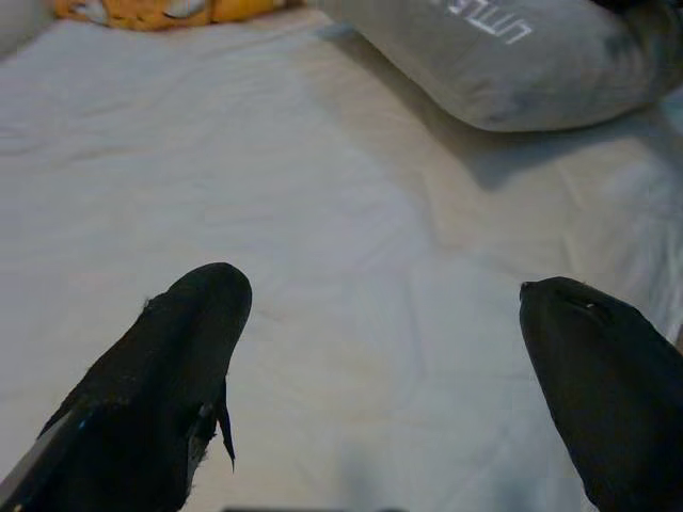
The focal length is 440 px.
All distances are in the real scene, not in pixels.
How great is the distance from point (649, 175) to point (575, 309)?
1.183ft

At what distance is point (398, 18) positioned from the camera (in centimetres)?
40.4

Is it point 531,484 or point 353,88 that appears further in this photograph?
point 353,88

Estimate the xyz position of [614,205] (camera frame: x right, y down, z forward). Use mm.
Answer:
(217, -41, 349)

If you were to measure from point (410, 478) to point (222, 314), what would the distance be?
207mm

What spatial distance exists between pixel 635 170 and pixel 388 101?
250 mm

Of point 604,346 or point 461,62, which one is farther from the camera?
point 461,62

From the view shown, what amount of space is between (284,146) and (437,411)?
32.1 centimetres

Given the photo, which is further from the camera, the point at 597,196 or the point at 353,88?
the point at 353,88

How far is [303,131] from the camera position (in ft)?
1.586

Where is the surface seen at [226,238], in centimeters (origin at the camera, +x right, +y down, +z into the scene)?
(-10.7, -1.6, 39.8)

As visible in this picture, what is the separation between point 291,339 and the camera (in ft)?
1.032

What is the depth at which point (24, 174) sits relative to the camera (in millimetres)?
564

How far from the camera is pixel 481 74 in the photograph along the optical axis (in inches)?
12.74

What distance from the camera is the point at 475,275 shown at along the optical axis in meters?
0.323

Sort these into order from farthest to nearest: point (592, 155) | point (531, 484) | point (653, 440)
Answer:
point (592, 155), point (531, 484), point (653, 440)

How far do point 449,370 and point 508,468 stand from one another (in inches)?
2.50

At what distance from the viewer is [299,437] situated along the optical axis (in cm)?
27.0

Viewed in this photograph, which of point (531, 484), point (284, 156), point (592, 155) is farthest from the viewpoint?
point (284, 156)

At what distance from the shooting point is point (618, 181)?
1.179 ft

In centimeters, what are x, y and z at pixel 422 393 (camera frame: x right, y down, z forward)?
(4.9, 8.6, 27.5)

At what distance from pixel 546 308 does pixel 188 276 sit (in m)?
0.076

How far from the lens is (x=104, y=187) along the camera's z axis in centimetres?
50.2
